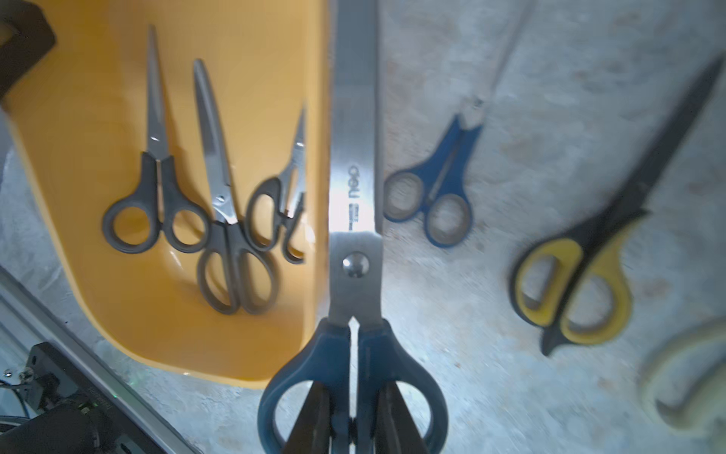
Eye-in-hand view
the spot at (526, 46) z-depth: 0.163 m
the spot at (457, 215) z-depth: 0.179 m
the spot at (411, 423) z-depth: 0.068 m
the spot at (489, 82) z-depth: 0.170 m
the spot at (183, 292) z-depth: 0.212 m
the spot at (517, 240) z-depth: 0.171 m
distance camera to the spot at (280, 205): 0.184 m
